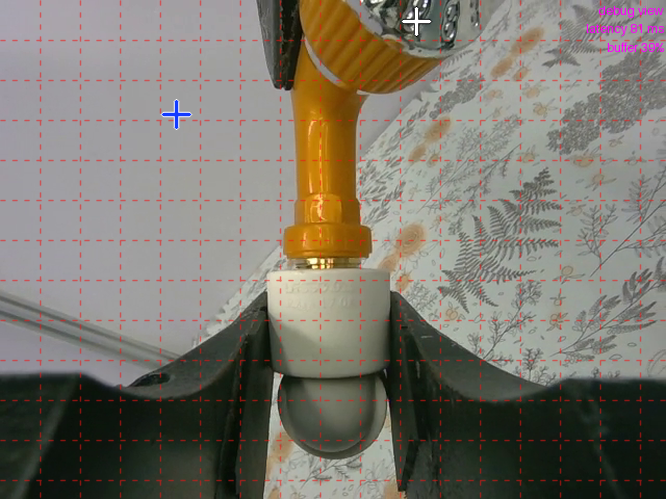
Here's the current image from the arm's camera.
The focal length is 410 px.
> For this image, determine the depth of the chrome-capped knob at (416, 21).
8.4 centimeters
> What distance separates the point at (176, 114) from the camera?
57.4 centimeters
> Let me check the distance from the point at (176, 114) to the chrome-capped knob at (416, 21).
56.8 centimeters
